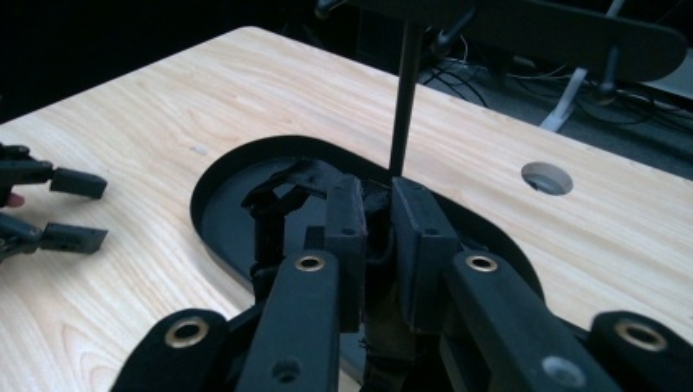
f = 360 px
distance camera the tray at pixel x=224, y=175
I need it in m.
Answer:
0.348 m
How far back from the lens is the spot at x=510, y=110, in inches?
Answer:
62.5 in
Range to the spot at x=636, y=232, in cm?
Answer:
31.2 cm
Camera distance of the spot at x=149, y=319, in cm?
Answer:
25.8 cm
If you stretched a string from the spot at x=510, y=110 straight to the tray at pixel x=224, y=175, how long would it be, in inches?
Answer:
61.1 in
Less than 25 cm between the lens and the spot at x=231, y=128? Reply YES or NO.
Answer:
NO
